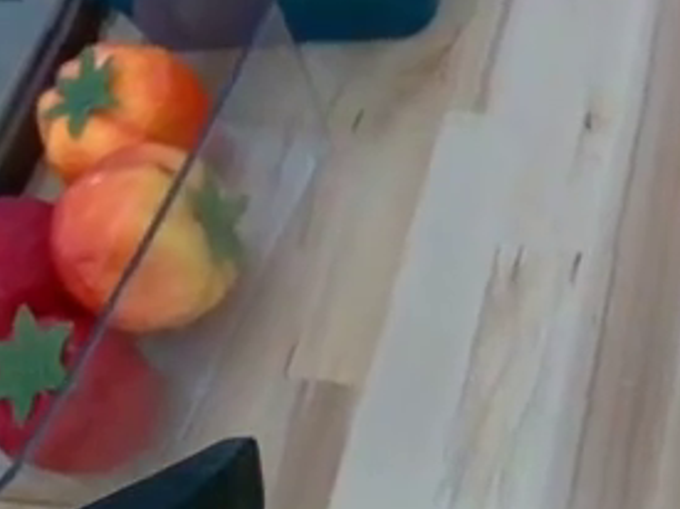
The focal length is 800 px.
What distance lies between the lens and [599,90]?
15.11 inches

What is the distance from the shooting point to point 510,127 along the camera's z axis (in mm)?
391

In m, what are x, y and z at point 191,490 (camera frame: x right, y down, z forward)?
(-0.016, 0.026, 0.090)

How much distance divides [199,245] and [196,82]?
0.103 meters

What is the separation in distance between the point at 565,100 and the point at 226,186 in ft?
0.548

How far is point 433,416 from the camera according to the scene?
13.22 inches

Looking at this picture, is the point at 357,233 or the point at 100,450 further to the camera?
the point at 357,233

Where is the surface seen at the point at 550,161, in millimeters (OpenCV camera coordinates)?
(100, -44, 374)

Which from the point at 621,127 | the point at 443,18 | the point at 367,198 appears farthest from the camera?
the point at 443,18

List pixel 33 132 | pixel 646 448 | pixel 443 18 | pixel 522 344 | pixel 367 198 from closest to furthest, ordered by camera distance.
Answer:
pixel 646 448 → pixel 522 344 → pixel 367 198 → pixel 443 18 → pixel 33 132

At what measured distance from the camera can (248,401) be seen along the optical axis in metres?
0.369

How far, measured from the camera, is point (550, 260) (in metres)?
0.351

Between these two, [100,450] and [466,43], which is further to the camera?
[466,43]

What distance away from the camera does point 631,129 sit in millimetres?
368

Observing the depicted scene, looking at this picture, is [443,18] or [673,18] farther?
[443,18]

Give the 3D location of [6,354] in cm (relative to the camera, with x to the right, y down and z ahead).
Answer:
(-13.0, 4.1, 34.1)

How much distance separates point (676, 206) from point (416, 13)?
17.0cm

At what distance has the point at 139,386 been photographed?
0.349 m

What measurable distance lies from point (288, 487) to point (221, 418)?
0.048 m

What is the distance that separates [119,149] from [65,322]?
7.6cm

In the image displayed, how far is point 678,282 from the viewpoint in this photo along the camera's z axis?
32.5 cm

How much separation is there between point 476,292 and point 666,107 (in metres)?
0.128

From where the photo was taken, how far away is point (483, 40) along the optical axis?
422 millimetres
